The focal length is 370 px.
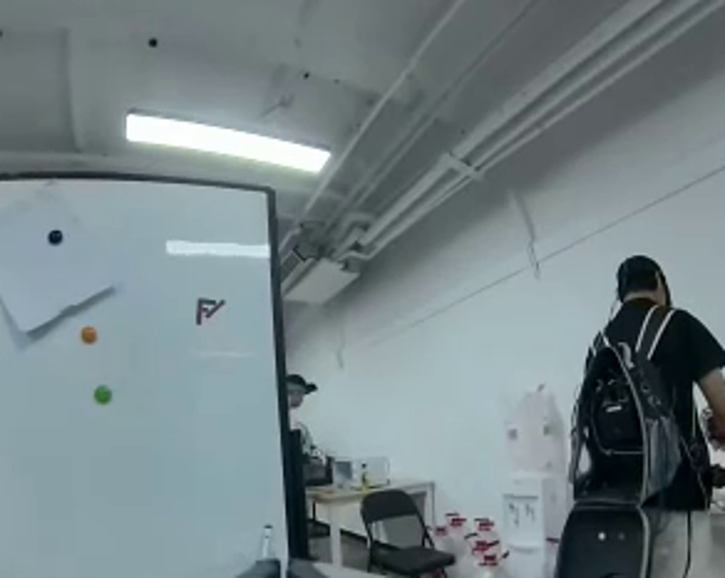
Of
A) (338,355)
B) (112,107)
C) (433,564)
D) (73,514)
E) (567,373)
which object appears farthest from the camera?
(338,355)

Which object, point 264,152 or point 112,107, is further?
point 112,107

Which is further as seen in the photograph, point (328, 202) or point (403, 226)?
point (328, 202)

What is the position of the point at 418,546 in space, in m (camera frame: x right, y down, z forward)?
(0.450, 1.704, 2.177)

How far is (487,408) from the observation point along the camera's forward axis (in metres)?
2.695

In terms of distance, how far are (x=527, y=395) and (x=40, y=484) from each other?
2478 mm

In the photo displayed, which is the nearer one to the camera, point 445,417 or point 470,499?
point 470,499

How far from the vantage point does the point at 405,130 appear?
309.7 cm

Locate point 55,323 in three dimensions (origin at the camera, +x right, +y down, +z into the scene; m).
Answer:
(-0.569, 0.039, 0.560)

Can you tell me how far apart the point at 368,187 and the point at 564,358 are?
2131 millimetres

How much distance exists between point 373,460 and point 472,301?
152.1cm

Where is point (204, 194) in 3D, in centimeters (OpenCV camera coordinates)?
(-35.2, -23.0, 82.6)

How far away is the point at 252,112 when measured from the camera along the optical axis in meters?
2.957

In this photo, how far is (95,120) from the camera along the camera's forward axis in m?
2.549

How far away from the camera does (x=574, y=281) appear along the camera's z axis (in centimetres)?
237.6

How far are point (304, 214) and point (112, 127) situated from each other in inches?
69.84

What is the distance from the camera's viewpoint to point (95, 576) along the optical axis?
0.408m

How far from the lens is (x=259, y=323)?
0.756m

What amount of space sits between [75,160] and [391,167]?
105.41 inches

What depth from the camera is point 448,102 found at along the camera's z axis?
2.926 metres

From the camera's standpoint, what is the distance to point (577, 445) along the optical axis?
3.634 feet

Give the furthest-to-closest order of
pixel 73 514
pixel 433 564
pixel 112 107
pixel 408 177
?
pixel 408 177
pixel 112 107
pixel 433 564
pixel 73 514

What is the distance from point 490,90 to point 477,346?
1.983 meters
